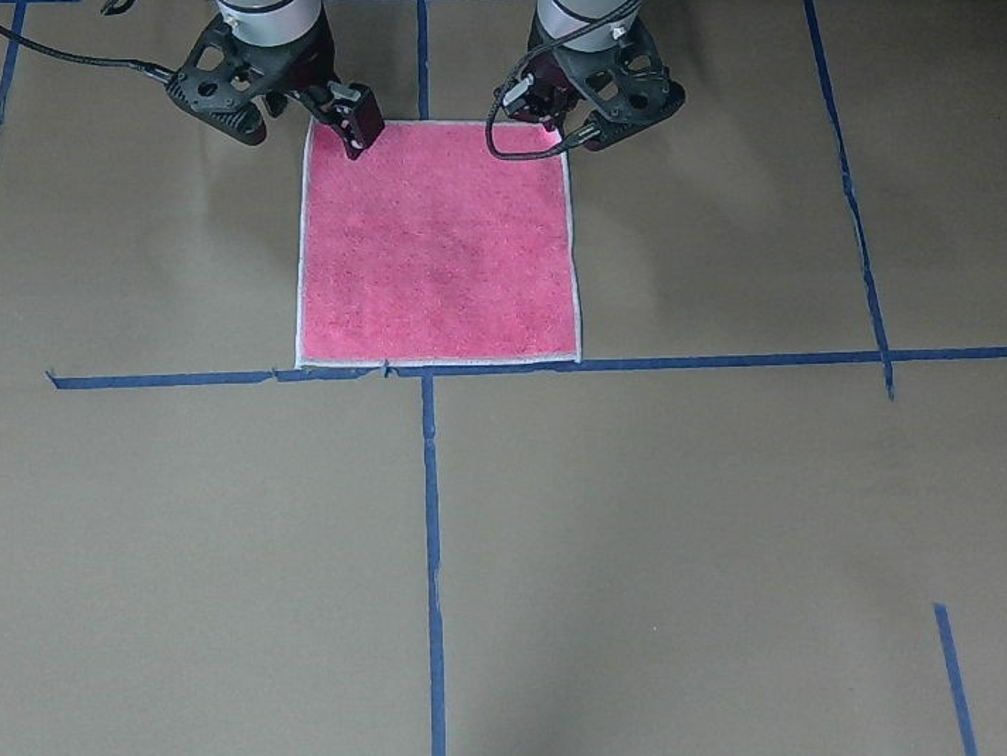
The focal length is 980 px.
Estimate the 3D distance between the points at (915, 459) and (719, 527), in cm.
17.9
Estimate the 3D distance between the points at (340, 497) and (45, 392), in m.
0.26
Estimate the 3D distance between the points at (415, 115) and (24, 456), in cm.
44.6
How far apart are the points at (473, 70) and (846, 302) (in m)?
0.41
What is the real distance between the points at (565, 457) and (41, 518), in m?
0.42
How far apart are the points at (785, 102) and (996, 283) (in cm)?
25.4
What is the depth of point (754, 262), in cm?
88.6
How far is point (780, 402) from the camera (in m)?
0.84
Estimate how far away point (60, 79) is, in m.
0.93
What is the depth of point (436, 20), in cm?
97.8
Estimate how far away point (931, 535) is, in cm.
79.1
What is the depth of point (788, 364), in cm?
84.9
